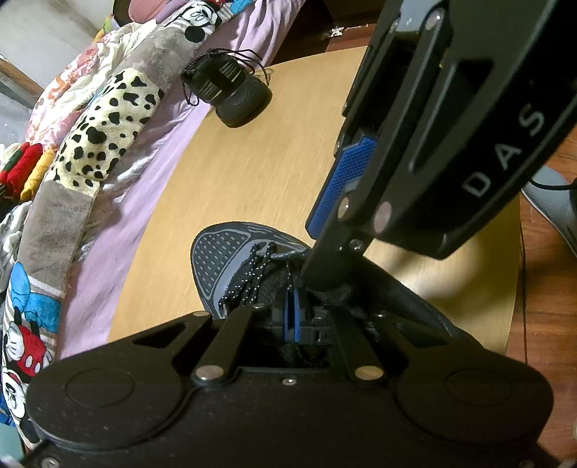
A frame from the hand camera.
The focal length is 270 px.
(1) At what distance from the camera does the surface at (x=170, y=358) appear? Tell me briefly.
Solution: The distance from the camera to the surface at (x=170, y=358) is 6.2cm.
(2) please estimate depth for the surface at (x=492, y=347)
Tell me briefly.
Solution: Looking through the camera, the surface at (x=492, y=347) is about 13.6cm away.
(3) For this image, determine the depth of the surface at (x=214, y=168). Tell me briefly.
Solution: The range from the camera to the surface at (x=214, y=168) is 38.0cm.
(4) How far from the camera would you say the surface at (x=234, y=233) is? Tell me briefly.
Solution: The estimated depth of the surface at (x=234, y=233) from the camera is 22.1cm.
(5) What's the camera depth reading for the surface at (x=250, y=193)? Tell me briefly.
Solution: The camera is separated from the surface at (x=250, y=193) by 31.7cm.
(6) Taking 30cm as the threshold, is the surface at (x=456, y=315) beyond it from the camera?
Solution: nope
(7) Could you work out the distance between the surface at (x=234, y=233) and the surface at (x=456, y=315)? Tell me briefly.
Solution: The straight-line distance between the surface at (x=234, y=233) and the surface at (x=456, y=315) is 18.7cm.
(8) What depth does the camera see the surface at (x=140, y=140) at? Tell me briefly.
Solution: From where the picture was taken, the surface at (x=140, y=140) is about 47.0cm away.
